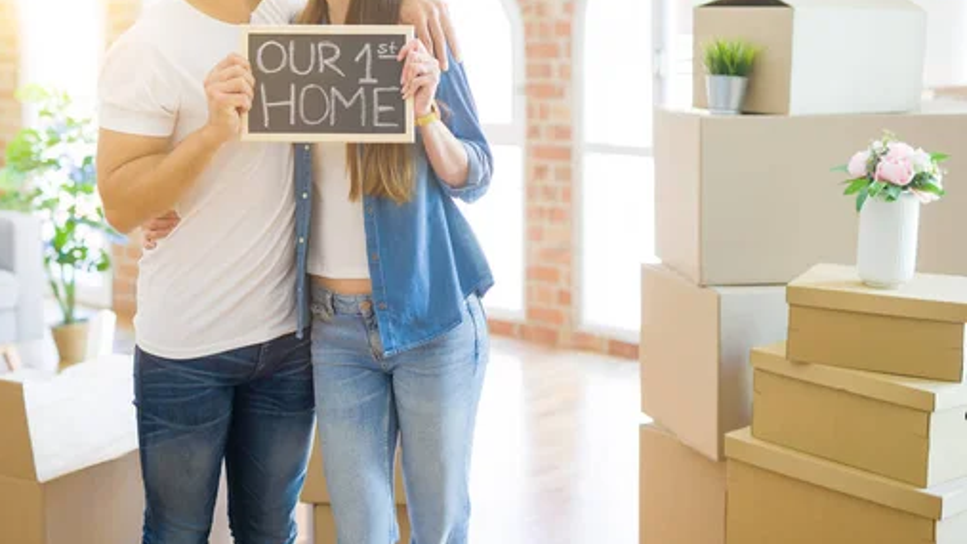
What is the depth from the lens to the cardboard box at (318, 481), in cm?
302.5
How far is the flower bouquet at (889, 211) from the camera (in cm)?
252.5
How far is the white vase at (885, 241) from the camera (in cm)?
252.1
